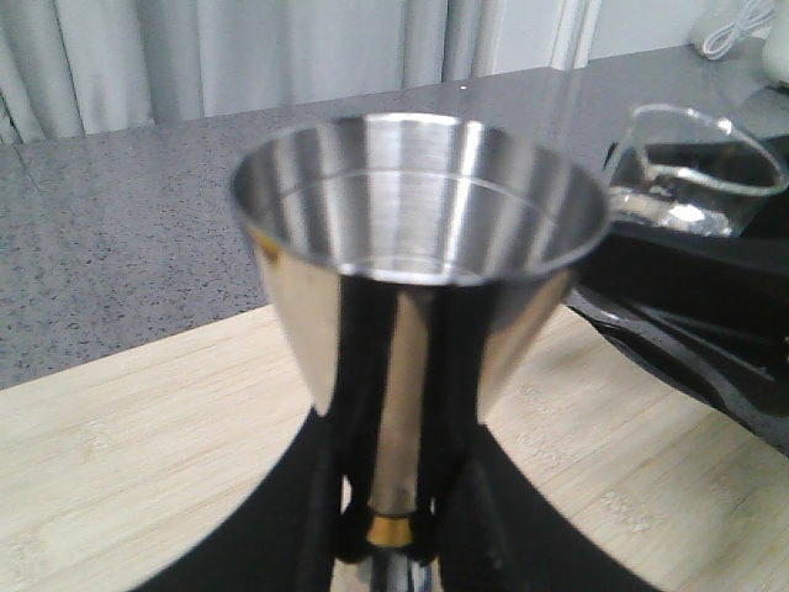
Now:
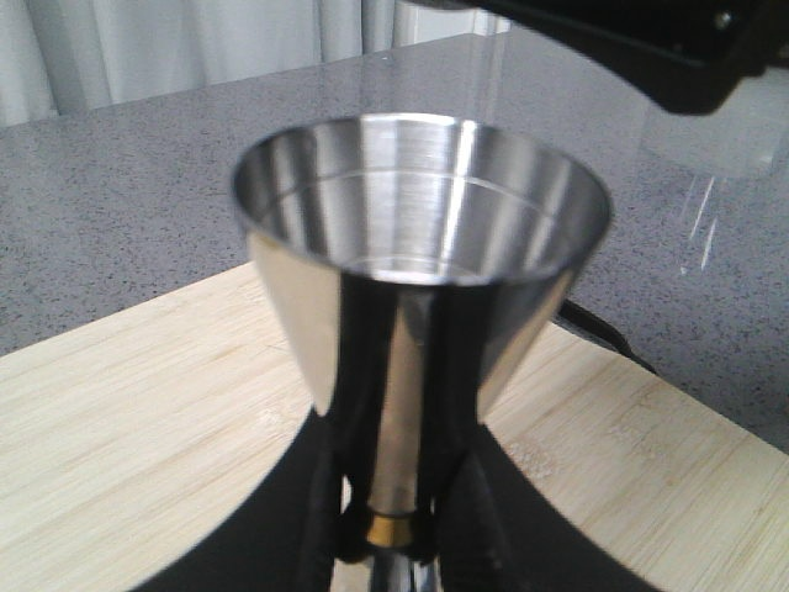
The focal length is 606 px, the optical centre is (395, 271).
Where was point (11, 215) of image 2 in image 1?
[113, 217]
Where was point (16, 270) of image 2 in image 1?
[118, 271]
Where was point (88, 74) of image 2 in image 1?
[185, 87]
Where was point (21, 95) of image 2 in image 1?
[124, 103]
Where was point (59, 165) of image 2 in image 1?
[157, 173]
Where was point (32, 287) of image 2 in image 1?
[133, 289]
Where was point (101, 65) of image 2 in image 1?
[198, 80]
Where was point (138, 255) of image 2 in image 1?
[231, 266]
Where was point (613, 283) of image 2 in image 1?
hidden
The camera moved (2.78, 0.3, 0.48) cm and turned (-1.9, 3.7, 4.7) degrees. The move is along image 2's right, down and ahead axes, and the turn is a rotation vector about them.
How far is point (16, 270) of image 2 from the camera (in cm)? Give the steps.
Same point in image 1: (118, 271)
Lens distortion: small
With the camera's turn undone = (118, 271) rotated by (1.9, -3.7, -4.7) degrees = (69, 276)
Shift in x = 69 - 16 = 53 px
Pixels from centre = 69 - 395 = -326 px
Depth = (focal length · move right - pixels from centre · move ahead) / shift = (606 · 2.78 - (-326) · 0.48) / 53 = (1684.68 - (-156.48)) / 53 = 1841.16 / 53 = 34.7 cm
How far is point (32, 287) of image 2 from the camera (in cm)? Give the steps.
Same point in image 1: (133, 289)
Lens distortion: small
With the camera's turn undone = (133, 289) rotated by (1.9, -3.7, -4.7) degrees = (87, 293)
Shift in x = 87 - 32 = 55 px
Pixels from centre = 87 - 395 = -308 px
Depth = (focal length · move right - pixels from centre · move ahead) / shift = (606 · 2.78 - (-308) · 0.48) / 55 = (1684.68 - (-147.84)) / 55 = 1832.52 / 55 = 33.3 cm
